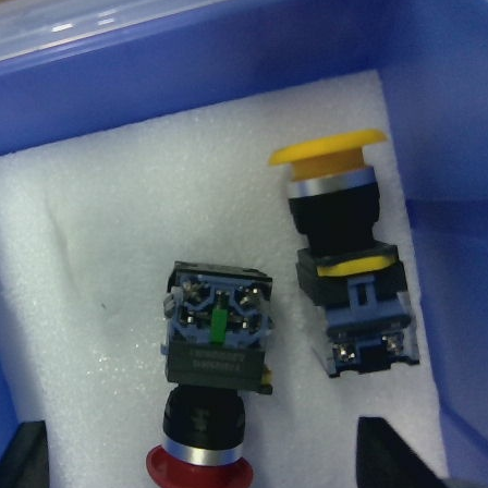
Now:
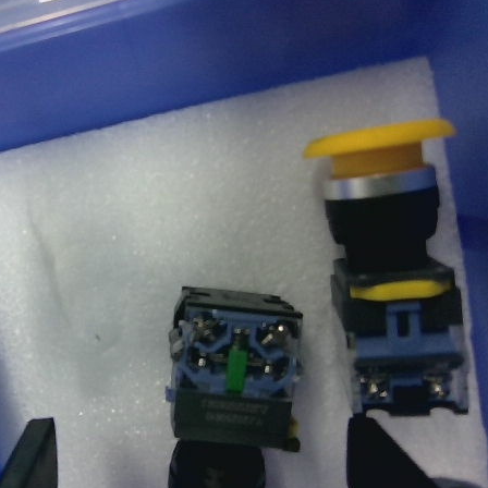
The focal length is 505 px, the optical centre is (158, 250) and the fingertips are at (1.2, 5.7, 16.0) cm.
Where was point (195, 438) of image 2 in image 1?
[184, 382]
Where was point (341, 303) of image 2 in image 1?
[310, 281]
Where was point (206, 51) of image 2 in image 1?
[194, 68]
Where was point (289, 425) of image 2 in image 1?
[263, 372]
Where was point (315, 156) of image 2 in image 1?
[279, 163]
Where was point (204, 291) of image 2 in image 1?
[193, 264]
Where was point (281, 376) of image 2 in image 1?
[256, 330]
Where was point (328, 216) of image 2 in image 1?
[291, 211]
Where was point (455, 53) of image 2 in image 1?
[399, 67]
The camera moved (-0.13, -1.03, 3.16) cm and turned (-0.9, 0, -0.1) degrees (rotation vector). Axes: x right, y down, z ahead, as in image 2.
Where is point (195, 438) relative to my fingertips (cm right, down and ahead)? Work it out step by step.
Match in image 1: (184, 382)
Lens distortion: small
Corrected for the turn = (184, 382) rotated by (0.9, 0, 0.1) degrees = (184, 374)
Disparity in y = 374 - 438 = -64 px
Pixels from centre = 374 - 250 = 124 px
Depth = (focal length * move down - pixels from centre * move ahead) / disparity = (505 * (-1.03) - 124 * 3.16) / (-64) = (-520.15 - 391.84) / (-64) = -911.99 / (-64) = 14.2 cm
Right of the camera = (x - centre x) * depth / focal length = (195 - 158) * 14.2 / 505 = 1.0 cm
Down from the camera = (y - centre y) * depth / focal length = (438 - 250) * 14.2 / 505 = 5.3 cm
Offset = (right, down, depth) - fingertips = (1.0, 5.3, 14.2) - (1.2, 5.7, 16.0) = (-0.2, -0.4, -1.8) cm
Between the fingers? yes
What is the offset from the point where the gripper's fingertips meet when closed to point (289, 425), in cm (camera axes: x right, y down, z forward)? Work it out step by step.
Match in image 1: (263, 372)
Lens distortion: small
Corrected for the turn = (263, 372) rotated by (0.9, 0, 0.1) degrees = (262, 364)
Disparity in y = 364 - 425 = -61 px
Pixels from centre = 364 - 250 = 114 px
Depth = (focal length * move down - pixels from centre * move ahead) / disparity = (505 * (-1.03) - 114 * 3.16) / (-61) = (-520.15 - 360.24) / (-61) = -880.39 / (-61) = 14.4 cm
Right of the camera = (x - centre x) * depth / focal length = (289 - 158) * 14.4 / 505 = 3.7 cm
Down from the camera = (y - centre y) * depth / focal length = (425 - 250) * 14.4 / 505 = 5.0 cm
Offset = (right, down, depth) - fingertips = (3.7, 5.0, 14.4) - (1.2, 5.7, 16.0) = (2.5, -0.7, -1.6) cm
Between the fingers? maybe
